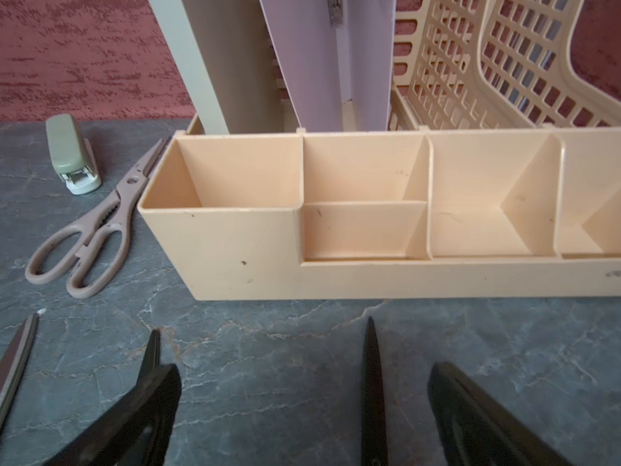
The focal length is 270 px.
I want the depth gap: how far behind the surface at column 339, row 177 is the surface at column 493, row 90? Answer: around 3.2cm
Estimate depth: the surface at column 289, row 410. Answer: around 16.1cm
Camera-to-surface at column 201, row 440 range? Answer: around 15.1cm
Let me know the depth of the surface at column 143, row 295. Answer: around 20.8cm
